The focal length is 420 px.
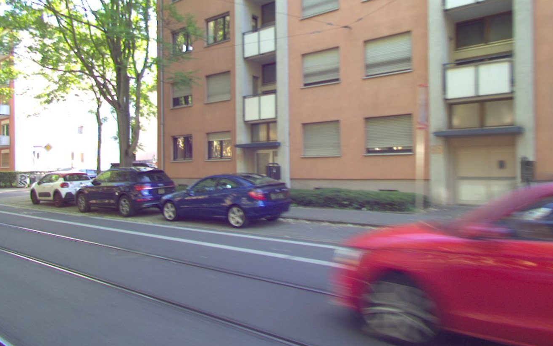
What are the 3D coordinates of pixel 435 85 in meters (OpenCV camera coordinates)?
(5.26, -2.84, 14.42)

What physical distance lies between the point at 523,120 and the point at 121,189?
41.5ft

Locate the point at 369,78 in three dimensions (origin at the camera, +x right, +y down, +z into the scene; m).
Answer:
(3.48, -3.45, 16.02)

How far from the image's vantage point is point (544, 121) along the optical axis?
12902 mm

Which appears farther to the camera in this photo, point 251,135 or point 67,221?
point 251,135

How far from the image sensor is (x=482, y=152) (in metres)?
14.2

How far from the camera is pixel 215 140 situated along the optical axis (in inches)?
830

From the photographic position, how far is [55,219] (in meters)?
13.1

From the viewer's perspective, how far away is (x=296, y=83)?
18.0m

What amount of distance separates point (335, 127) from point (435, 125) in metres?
3.92

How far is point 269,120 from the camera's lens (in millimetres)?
18914

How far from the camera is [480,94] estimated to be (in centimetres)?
1366

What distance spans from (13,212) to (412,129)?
15427 mm

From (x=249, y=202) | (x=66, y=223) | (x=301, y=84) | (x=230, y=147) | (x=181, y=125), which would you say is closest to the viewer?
(x=249, y=202)

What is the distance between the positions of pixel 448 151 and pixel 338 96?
15.0 feet

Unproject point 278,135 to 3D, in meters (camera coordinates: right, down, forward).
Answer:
(0.08, -1.60, 18.25)

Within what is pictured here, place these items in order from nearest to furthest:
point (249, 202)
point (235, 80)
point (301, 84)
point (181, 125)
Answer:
point (249, 202)
point (301, 84)
point (235, 80)
point (181, 125)

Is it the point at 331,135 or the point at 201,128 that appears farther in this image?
the point at 201,128

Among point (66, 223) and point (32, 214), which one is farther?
point (32, 214)

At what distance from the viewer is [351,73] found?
54.1 ft

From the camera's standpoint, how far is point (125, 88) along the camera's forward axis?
22.5 metres

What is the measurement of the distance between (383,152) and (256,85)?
25.2 ft

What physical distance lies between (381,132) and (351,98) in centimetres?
172
